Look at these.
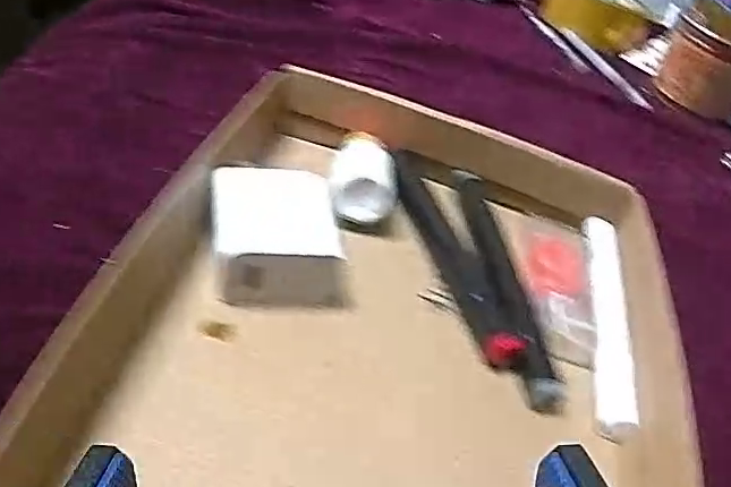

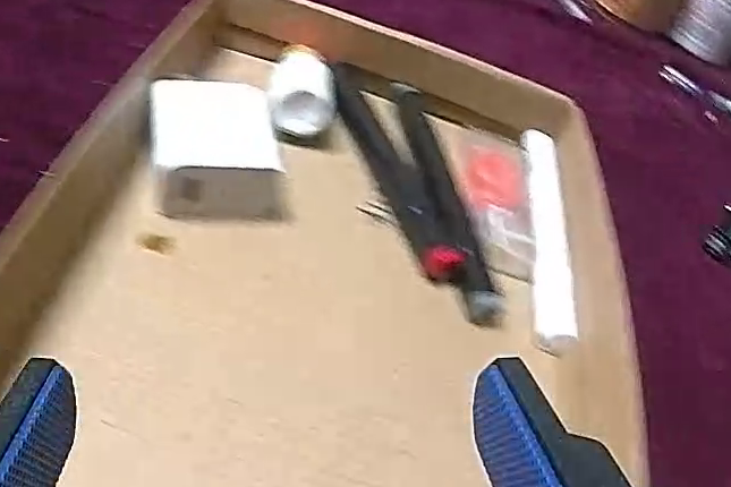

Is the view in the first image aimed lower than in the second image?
No.
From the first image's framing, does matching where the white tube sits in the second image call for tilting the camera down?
Yes.
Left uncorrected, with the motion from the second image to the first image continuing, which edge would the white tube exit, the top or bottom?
Bottom.
